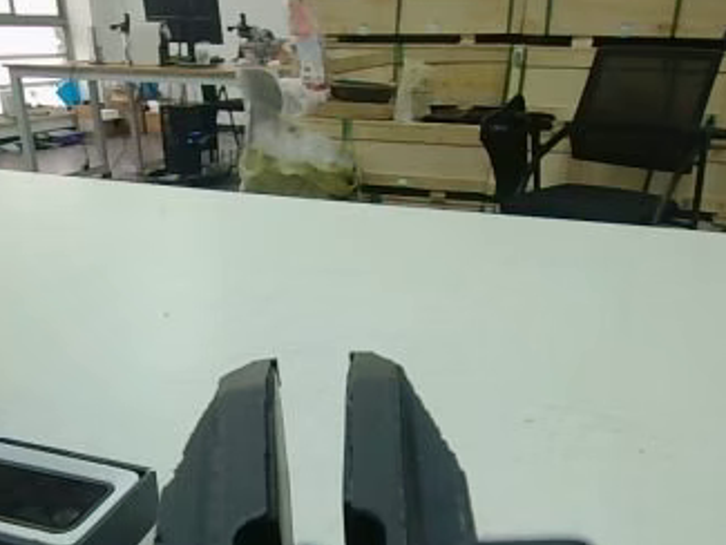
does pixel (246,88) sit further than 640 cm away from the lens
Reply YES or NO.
NO
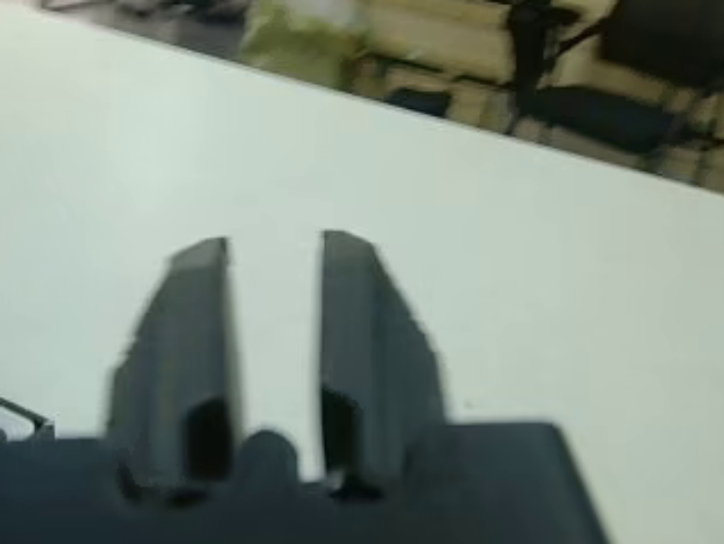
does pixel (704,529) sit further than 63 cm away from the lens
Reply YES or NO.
NO
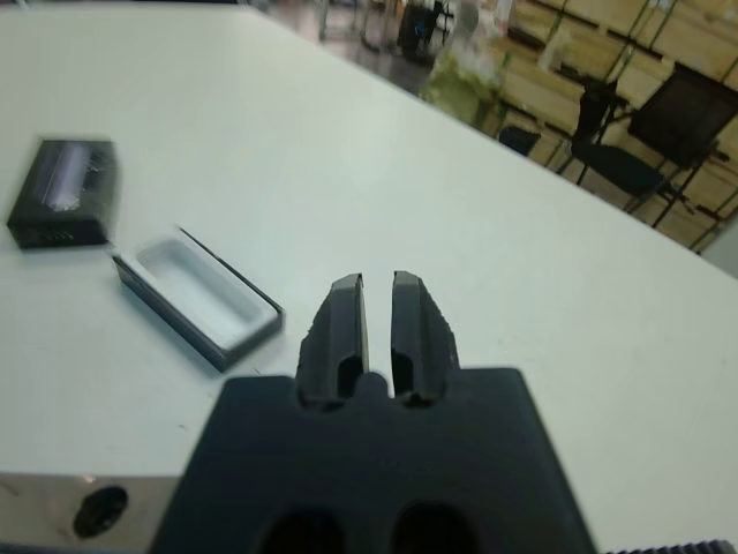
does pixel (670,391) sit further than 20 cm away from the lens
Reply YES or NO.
YES
